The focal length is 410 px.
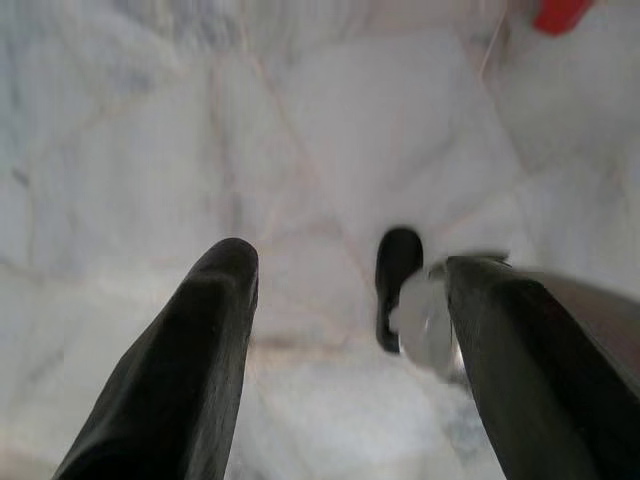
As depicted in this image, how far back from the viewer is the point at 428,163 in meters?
0.627

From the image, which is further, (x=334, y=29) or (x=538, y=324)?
(x=334, y=29)

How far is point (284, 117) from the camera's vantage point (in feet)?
2.078

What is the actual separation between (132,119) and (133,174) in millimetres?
88

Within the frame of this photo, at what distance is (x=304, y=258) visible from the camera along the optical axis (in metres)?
0.645

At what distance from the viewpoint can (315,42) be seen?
2.046ft

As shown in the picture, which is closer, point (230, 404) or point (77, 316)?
point (230, 404)

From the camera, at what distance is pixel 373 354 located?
0.646 meters

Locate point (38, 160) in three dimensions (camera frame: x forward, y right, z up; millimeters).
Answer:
(662, -465, 130)

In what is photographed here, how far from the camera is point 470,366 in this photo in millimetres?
90

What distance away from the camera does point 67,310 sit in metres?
0.673

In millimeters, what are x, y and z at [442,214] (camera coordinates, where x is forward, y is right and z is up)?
(631, 187, 39)

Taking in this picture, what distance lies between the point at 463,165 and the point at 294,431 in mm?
503

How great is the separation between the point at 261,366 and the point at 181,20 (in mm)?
563

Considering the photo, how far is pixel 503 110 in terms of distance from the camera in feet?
2.031

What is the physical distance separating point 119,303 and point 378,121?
1.674 ft

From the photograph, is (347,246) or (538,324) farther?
(347,246)

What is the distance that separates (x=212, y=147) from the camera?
0.644 metres

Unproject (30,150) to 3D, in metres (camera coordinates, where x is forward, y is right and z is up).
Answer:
(0.662, -0.478, 0.146)

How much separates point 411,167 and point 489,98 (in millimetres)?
158

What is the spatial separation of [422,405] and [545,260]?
30.0 cm
